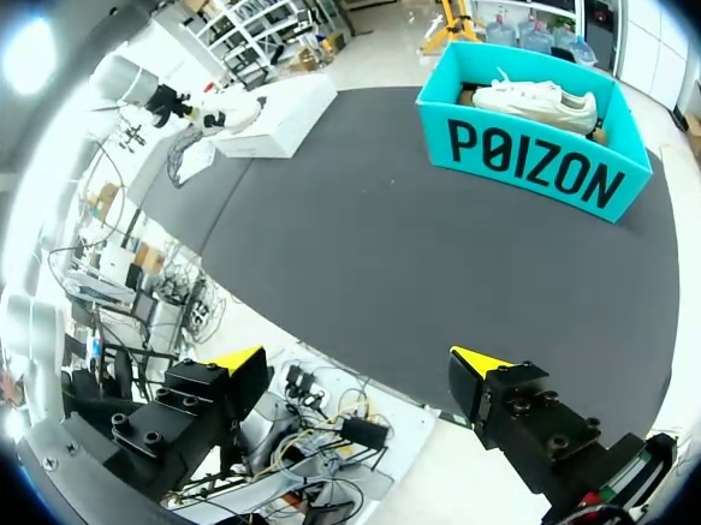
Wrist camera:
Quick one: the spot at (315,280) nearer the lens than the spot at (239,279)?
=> Yes
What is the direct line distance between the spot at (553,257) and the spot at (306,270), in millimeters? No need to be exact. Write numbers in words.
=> Four hundred fifty-nine millimetres
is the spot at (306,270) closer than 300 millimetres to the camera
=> No
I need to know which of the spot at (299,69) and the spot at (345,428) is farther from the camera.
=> The spot at (299,69)
